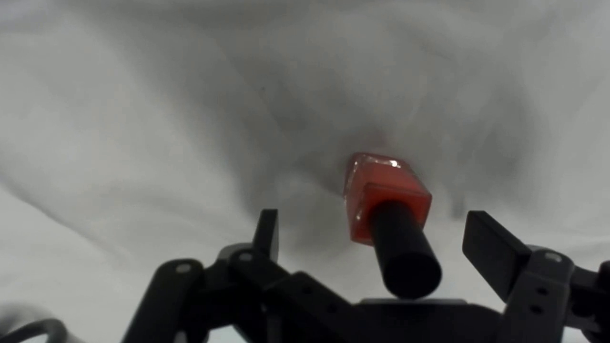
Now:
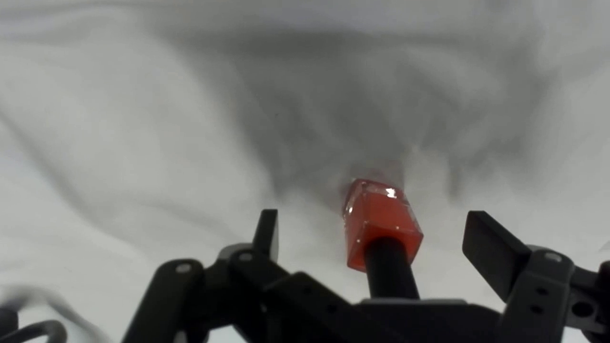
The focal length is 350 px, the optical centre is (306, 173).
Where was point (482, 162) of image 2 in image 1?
[487, 122]
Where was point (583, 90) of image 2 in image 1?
[586, 33]
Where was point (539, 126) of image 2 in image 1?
[543, 77]
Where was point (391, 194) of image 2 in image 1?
[394, 164]
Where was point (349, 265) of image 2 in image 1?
[352, 239]
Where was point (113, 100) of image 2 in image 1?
[92, 89]
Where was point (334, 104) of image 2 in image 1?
[322, 72]
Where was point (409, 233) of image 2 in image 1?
[416, 194]
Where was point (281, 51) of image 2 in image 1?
[262, 20]
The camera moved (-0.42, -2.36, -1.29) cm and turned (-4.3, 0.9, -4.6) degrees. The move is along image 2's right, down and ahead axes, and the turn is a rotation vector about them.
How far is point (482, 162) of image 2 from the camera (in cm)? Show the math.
Same point in image 1: (487, 122)
Lens distortion: small
Corrected for the turn = (487, 122) rotated by (4.3, -0.9, 4.6) degrees = (487, 110)
Parallax in y = 110 - 162 = -52 px
Pixels from centre = 110 - 173 = -63 px
Depth = (focal length · move down - pixels from centre · move ahead) / parallax = (350 · (-2.36) - (-63) · (-1.29)) / (-52) = (-826 - 81.27) / (-52) = -907.27 / (-52) = 17.4 cm
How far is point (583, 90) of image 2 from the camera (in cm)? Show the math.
Same point in image 1: (586, 33)
Lens distortion: small
Corrected for the turn = (586, 33) rotated by (4.3, -0.9, 4.6) degrees = (597, 27)
Parallax in y = 27 - 90 = -63 px
Pixels from centre = 27 - 173 = -146 px
Depth = (focal length · move down - pixels from centre · move ahead) / parallax = (350 · (-2.36) - (-146) · (-1.29)) / (-63) = (-826 - 188.34) / (-63) = -1014.34 / (-63) = 16.1 cm
